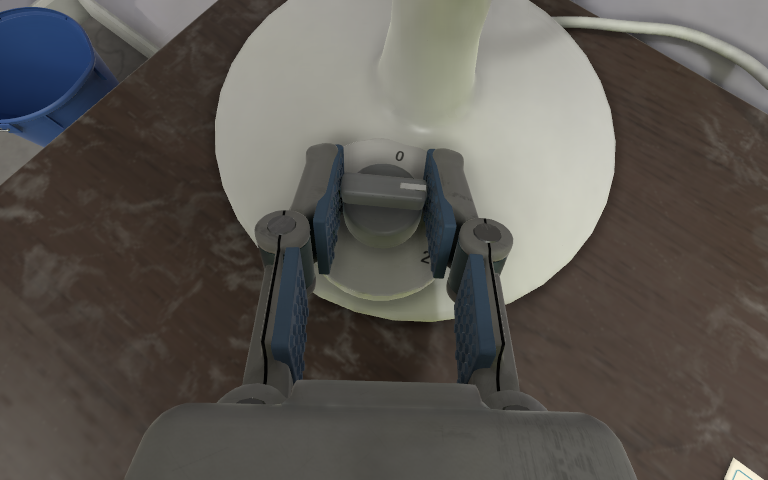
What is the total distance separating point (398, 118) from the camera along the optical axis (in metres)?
0.16

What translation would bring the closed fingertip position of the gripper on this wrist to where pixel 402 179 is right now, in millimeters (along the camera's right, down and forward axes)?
(7, -5, -6)

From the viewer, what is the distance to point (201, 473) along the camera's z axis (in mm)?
48

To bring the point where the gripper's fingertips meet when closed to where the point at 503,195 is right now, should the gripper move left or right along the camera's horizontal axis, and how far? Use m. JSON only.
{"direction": "right", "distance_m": 0.054}

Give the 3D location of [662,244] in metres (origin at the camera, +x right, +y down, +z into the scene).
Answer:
(0.145, 0.002, 0.193)

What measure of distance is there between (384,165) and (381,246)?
0.103 ft

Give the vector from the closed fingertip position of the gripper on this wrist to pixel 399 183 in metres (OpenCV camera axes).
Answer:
(0.005, -0.004, -0.006)

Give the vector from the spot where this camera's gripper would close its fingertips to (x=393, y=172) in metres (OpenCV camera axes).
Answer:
(0.004, -0.010, 0.007)

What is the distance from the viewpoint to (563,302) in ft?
0.60

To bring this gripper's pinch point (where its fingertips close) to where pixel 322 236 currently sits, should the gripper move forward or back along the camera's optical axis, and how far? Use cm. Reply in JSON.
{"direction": "back", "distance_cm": 2.6}

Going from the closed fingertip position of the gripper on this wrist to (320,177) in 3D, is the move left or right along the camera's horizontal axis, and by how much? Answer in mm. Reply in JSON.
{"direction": "left", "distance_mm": 20}

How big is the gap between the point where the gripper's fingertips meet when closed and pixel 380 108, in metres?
0.05

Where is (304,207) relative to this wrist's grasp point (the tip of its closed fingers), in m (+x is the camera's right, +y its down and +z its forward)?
(-0.023, 0.007, -0.027)

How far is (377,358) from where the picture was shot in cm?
17.3

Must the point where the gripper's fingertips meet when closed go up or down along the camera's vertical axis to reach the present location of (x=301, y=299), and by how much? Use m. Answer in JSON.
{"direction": "down", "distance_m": 0.032}

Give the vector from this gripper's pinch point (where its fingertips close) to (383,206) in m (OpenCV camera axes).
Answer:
(0.000, 0.004, 0.000)

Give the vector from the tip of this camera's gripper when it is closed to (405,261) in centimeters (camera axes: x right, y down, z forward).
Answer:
(0.9, 2.5, 1.3)

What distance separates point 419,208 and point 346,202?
0.03 meters

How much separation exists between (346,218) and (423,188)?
33mm

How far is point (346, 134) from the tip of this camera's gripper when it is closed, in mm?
48
